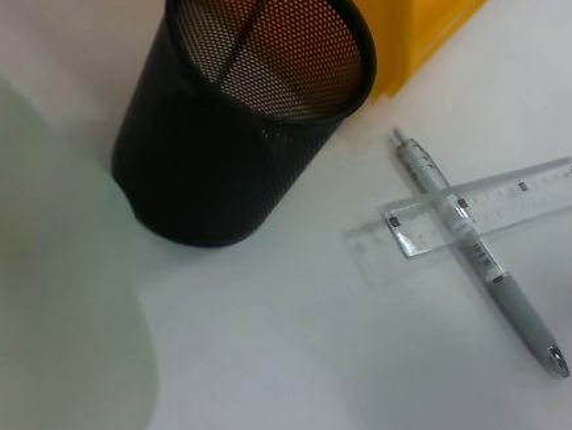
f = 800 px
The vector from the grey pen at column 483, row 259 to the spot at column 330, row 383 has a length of 109 mm.
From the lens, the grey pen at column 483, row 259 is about 409 mm away.
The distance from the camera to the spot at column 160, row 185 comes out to 327 mm.
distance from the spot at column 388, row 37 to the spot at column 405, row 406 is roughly 166 mm
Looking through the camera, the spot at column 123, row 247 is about 290 mm away.
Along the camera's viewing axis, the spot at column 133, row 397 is 269 mm out.
